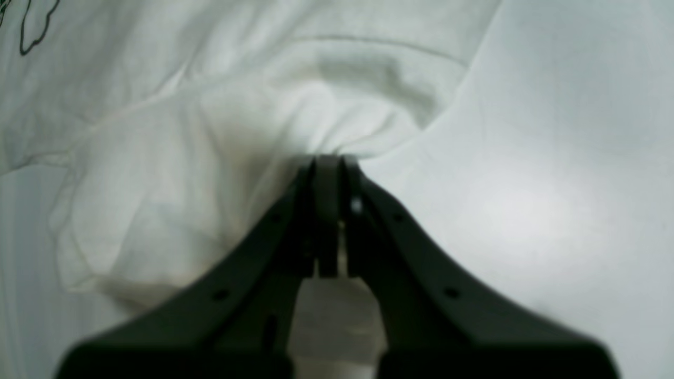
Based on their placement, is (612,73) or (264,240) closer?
(264,240)

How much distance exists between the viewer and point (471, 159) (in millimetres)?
148

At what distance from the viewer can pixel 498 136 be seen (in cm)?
14.6

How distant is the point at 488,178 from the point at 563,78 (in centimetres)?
5.9

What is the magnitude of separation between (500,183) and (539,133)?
0.101 feet

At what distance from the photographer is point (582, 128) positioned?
0.14 metres

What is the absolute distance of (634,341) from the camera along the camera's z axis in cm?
13.3

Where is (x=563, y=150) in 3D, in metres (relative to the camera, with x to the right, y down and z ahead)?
(0.110, -0.019, 0.140)

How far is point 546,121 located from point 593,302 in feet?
0.29

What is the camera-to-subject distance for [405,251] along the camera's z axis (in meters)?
0.07

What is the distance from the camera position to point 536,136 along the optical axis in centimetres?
14.2

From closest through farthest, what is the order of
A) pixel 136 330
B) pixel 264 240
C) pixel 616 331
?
pixel 136 330 → pixel 264 240 → pixel 616 331

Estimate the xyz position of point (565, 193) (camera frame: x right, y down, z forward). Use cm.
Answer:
(11.0, 0.2, 13.9)

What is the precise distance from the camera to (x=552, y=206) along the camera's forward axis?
14.0cm

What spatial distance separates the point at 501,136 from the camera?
0.15 meters

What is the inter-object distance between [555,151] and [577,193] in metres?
0.02

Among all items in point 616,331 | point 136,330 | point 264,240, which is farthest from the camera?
point 616,331

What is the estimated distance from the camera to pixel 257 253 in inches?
2.78

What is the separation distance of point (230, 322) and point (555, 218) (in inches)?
6.02

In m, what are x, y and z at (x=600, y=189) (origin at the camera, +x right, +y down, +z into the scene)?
(0.125, 0.000, 0.136)

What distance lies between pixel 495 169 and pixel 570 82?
0.176 feet

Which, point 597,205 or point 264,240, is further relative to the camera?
point 597,205

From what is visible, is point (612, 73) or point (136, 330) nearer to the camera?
point (136, 330)
